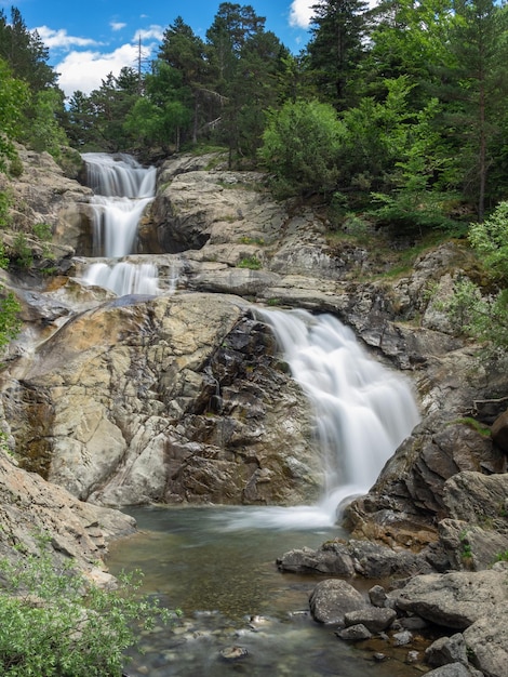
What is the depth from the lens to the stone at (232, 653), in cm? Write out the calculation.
Opposite edges: (220, 657), (248, 651)
Physical span across the view ≈ 35.0 cm
Span in the image = √((248 - 220)² + (657 - 651)²) = 29 px
Focal length ≈ 530 px
Distance from the camera = focal length × physical span / span in the image = 530 × 35.0 / 29 = 639.7 cm
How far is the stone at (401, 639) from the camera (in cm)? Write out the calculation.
Opposite edges: (391, 638), (412, 638)
Physical span across the view ≈ 26.9 cm
Span in the image = 412 - 391 = 21 px
Distance from the camera = focal length × physical span / span in the image = 530 × 26.9 / 21 = 678.9 cm
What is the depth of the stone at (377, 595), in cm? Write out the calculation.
Opposite edges: (377, 585), (377, 607)
Physical span across the view ≈ 32.4 cm
Span in the image = 607 - 585 = 22 px
Distance from the camera = focal length × physical span / span in the image = 530 × 32.4 / 22 = 780.5 cm
